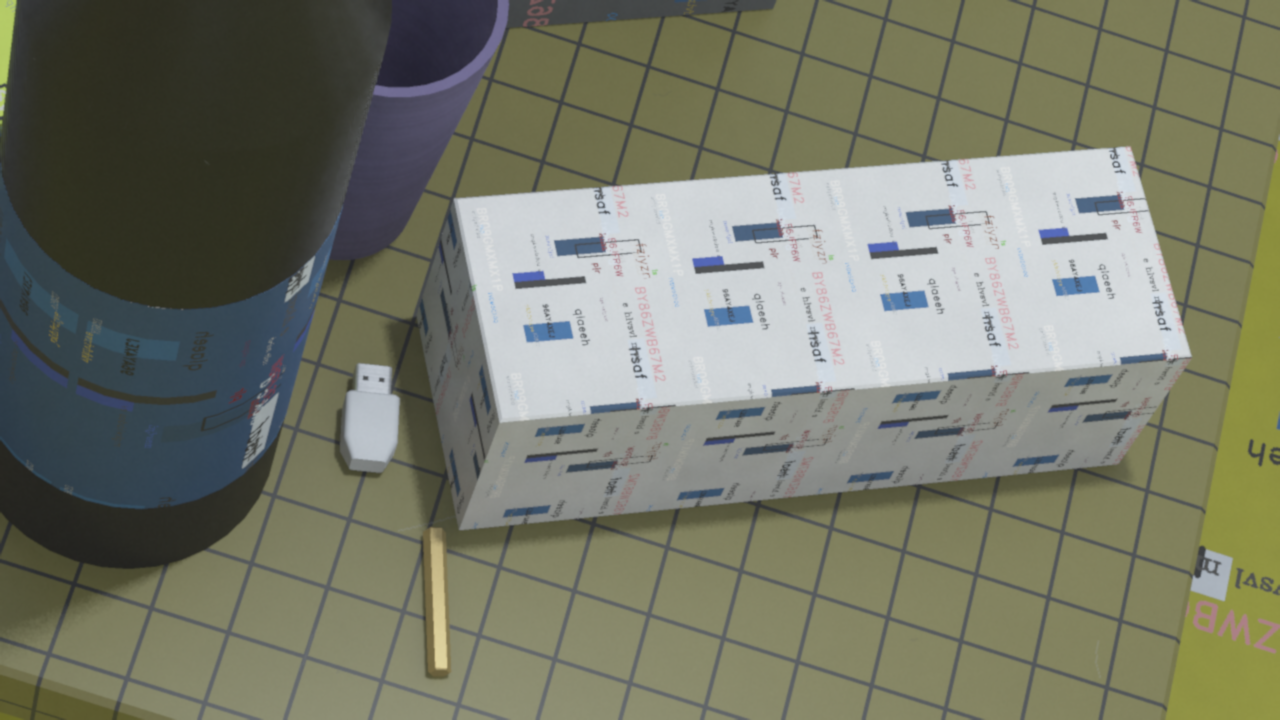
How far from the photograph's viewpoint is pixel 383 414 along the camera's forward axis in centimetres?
113.9

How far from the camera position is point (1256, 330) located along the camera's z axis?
2064mm

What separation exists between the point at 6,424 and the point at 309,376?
11.3 centimetres

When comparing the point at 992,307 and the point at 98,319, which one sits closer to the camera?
the point at 98,319

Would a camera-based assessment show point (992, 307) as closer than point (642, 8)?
Yes

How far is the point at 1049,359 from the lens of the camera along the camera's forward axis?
112.3 centimetres

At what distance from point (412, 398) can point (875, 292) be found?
0.464ft

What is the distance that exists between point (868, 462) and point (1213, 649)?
853 millimetres

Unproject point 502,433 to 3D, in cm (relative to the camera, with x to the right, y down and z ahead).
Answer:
(-3.8, 2.0, 108.6)

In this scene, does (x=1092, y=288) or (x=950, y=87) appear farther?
(x=950, y=87)

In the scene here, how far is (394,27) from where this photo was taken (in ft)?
3.766

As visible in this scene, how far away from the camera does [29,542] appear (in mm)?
1111

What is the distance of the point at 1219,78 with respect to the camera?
4.164 feet

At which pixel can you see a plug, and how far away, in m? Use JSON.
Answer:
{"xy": [369, 419], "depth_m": 1.137}

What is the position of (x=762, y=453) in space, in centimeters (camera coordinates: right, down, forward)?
(3.5, 2.7, 113.3)

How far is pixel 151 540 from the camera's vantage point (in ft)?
3.605

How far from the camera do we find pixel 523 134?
1.207 metres
